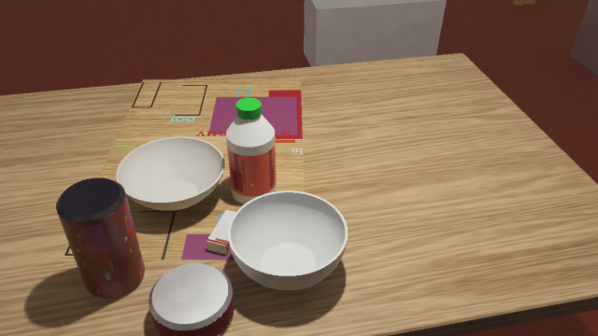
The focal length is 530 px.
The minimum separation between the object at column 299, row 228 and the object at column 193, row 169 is 6cm.
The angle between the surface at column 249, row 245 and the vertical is 43 degrees.
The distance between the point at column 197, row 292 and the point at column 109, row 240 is 10cm.
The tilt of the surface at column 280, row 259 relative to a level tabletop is 0 degrees.
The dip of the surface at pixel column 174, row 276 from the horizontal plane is 1 degree.
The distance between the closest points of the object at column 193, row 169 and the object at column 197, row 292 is 9cm.
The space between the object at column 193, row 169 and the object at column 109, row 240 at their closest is 5cm.
